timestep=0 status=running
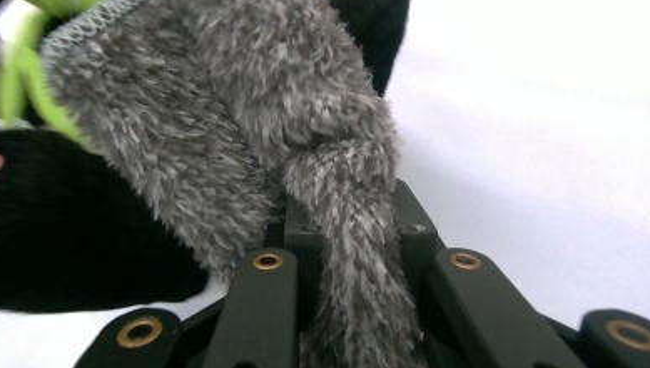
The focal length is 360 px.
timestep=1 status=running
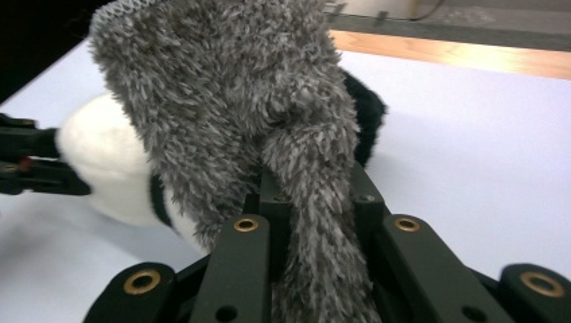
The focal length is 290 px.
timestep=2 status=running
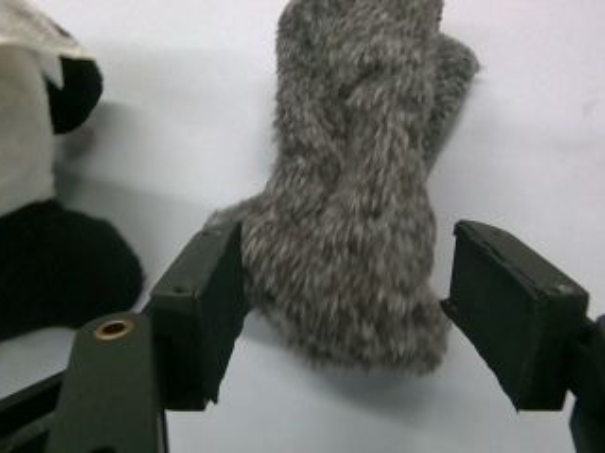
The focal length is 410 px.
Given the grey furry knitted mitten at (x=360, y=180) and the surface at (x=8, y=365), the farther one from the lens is the surface at (x=8, y=365).
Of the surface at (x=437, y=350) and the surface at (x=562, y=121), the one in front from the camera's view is the surface at (x=437, y=350).
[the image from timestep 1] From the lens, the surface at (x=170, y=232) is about 26.0 centimetres away.
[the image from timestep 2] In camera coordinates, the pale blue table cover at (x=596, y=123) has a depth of 17.3 centimetres.
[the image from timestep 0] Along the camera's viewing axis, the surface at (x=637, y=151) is 16.1 centimetres out.
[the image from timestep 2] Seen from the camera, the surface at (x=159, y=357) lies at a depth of 6.6 centimetres.
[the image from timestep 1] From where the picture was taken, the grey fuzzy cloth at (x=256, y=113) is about 8.8 centimetres away.
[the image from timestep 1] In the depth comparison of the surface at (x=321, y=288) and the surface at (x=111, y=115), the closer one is the surface at (x=321, y=288).
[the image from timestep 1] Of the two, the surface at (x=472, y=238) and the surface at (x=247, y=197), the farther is the surface at (x=472, y=238).
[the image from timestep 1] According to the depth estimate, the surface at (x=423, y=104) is 28.4 centimetres from the camera.
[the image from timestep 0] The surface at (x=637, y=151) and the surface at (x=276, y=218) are 16.4 centimetres apart.
